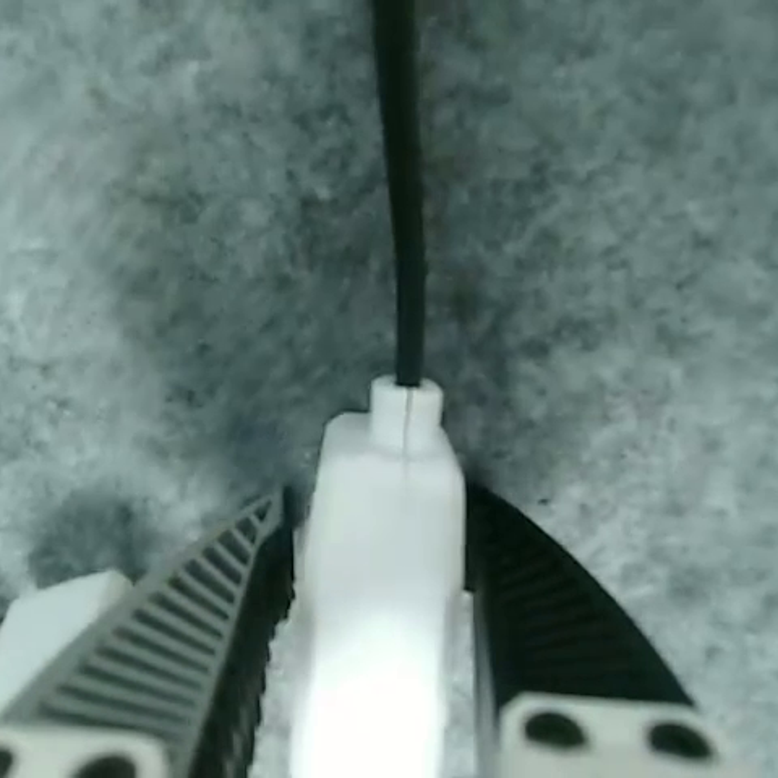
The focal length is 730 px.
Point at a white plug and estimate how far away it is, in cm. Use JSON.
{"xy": [386, 534], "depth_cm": 10.4}
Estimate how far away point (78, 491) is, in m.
0.114
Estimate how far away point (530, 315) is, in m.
0.107
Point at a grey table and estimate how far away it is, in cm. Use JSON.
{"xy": [694, 243], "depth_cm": 10.4}
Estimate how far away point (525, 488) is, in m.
0.119
